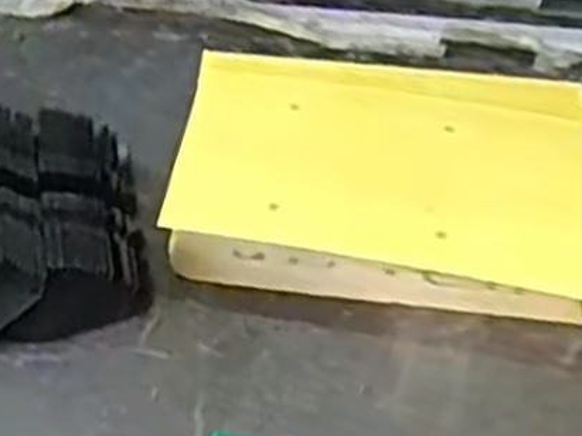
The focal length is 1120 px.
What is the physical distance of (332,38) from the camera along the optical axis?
2.077 feet

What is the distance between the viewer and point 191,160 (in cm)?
47.5

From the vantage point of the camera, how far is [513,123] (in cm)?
51.6

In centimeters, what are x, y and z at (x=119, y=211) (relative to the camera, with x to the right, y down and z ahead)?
(-7.3, -0.3, 48.0)

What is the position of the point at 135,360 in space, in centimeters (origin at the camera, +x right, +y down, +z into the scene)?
(-6.4, 5.8, 45.9)

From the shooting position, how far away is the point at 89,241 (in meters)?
0.447

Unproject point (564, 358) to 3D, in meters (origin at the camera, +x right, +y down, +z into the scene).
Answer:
(0.109, 0.059, 0.488)

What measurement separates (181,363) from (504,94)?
0.626ft

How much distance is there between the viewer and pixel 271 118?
49.7 cm

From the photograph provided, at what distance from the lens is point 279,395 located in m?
0.455

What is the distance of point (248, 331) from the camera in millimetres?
475

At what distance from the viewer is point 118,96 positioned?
58.5 cm

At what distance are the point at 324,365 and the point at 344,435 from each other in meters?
0.034

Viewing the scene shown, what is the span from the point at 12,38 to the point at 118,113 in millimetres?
79

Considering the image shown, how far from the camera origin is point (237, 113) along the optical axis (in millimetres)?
496
